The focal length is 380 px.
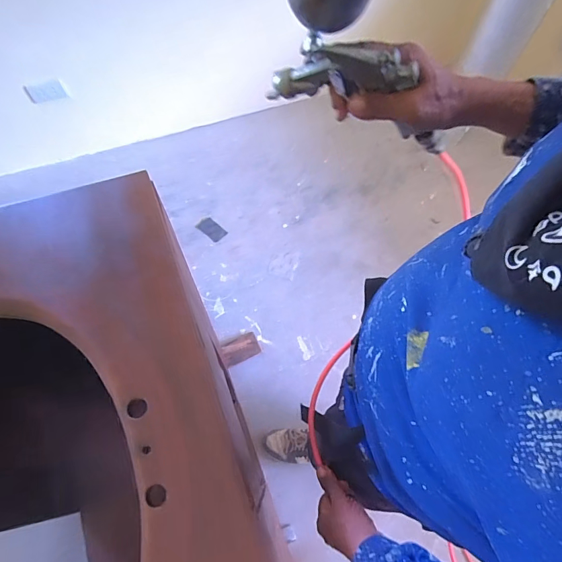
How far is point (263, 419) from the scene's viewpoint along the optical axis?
1359 millimetres

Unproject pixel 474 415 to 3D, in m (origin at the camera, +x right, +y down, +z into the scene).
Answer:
(0.093, 0.065, 0.179)

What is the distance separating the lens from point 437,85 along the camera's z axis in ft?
1.209

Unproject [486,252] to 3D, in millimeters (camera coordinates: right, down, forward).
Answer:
(101, -14, 188)

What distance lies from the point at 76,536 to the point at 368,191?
1.808 metres

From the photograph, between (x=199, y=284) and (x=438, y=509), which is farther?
(x=199, y=284)

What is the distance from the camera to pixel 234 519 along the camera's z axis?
1.372 ft

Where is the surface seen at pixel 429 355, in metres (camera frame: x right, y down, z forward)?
(0.092, 0.047, 0.232)

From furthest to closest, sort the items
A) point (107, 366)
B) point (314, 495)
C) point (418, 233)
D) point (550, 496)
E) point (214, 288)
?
point (418, 233), point (214, 288), point (314, 495), point (107, 366), point (550, 496)

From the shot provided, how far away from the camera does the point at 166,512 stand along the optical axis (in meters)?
0.409

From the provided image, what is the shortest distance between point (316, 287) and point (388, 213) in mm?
519

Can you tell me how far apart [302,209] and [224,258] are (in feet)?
1.415

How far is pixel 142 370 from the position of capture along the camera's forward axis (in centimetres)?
48.7

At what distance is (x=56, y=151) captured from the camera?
73.74 inches

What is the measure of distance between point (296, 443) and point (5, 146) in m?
1.784

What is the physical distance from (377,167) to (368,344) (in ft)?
5.656

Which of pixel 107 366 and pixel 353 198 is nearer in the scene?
pixel 107 366

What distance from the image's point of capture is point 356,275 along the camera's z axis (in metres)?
1.693

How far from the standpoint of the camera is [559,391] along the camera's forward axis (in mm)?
146

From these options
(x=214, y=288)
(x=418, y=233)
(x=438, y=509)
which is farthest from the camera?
(x=418, y=233)

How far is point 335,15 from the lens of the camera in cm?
33.6

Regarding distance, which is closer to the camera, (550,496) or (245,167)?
(550,496)

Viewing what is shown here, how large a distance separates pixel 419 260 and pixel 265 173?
5.393 feet
